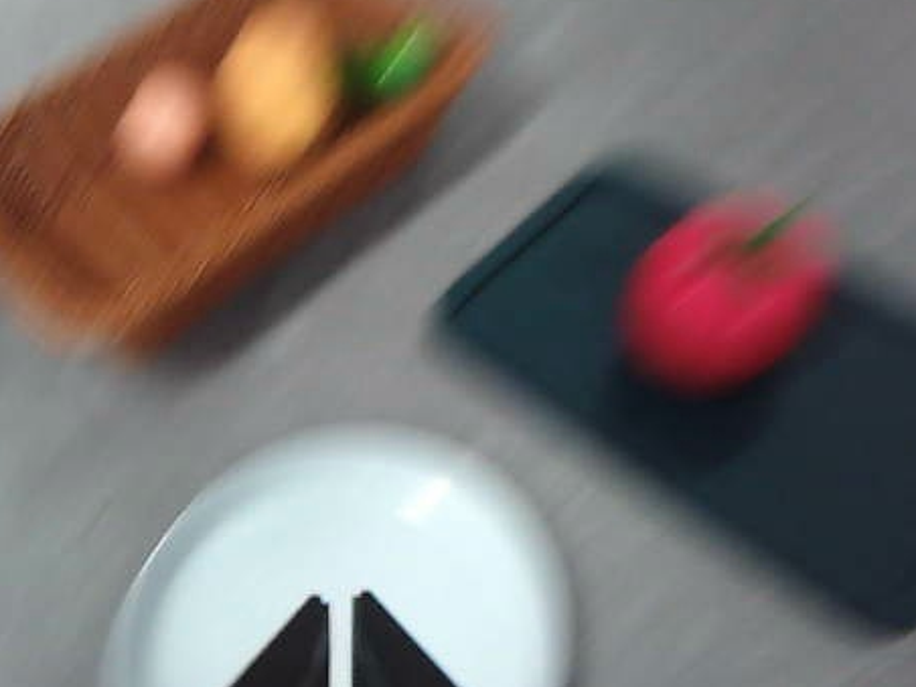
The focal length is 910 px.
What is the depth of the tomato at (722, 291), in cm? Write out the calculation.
Physical size ≈ 7.6 cm
Opposite edges: (664, 233), (786, 355)
Apparent size = √((786 - 664)² + (355 - 233)²) = 173 px
Depth = focal length · physical size / apparent size = 910 · 7.6 / 173 = 40.0 cm
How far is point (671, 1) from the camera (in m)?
0.64
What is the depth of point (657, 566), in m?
0.40
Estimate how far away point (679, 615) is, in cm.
38.4
